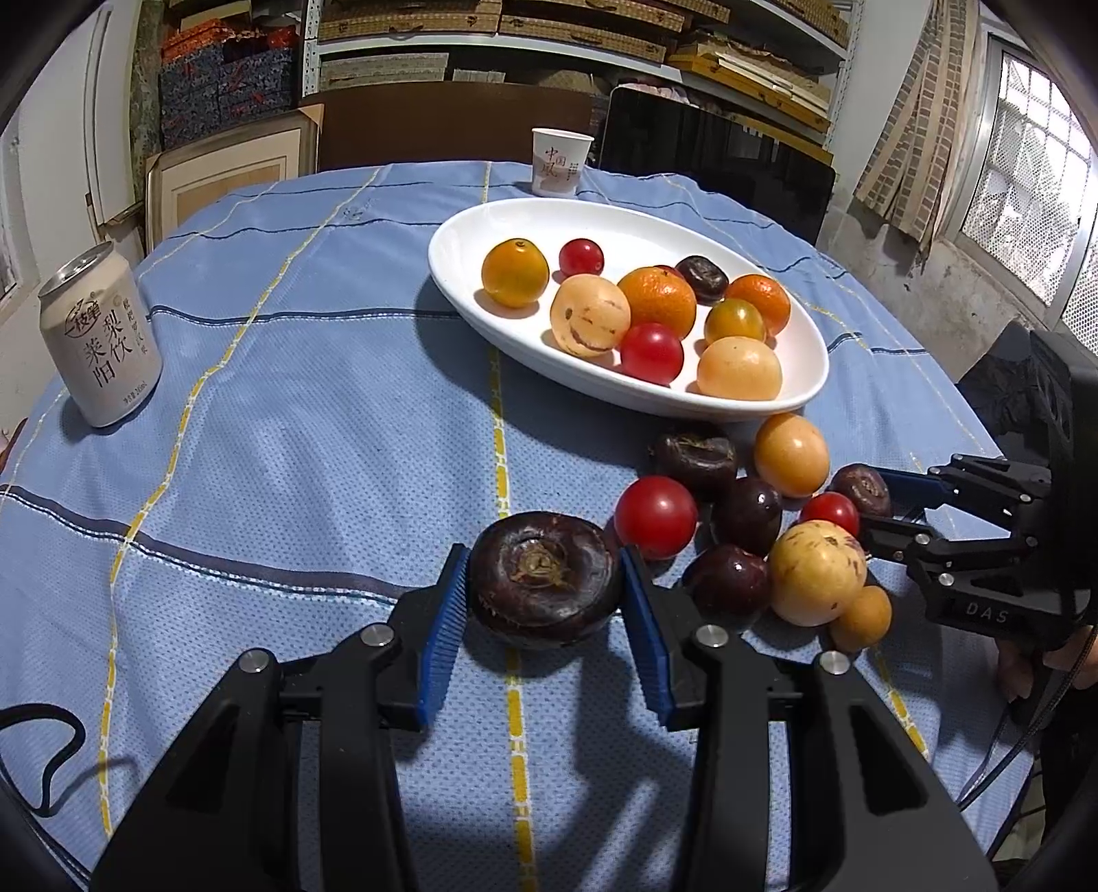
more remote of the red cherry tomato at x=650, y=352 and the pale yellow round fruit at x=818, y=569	red cherry tomato
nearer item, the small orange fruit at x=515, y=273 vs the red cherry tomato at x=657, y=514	red cherry tomato
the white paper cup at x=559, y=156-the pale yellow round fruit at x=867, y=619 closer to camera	pale yellow round fruit
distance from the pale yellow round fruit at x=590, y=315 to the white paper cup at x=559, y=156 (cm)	34.4
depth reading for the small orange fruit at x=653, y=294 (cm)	19.5
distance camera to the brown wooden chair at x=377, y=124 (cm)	88.8
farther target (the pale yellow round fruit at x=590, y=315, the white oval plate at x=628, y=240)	white oval plate
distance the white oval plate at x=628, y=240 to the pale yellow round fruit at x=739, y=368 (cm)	20.0
